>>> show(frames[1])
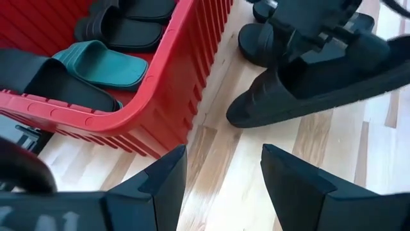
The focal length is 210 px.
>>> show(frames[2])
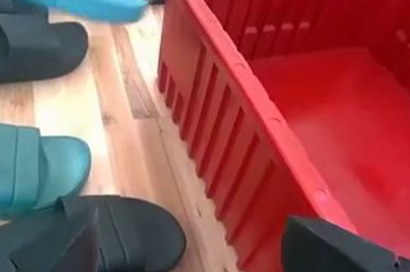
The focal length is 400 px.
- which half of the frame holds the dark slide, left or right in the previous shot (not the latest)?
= right
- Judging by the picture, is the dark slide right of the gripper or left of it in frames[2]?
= left
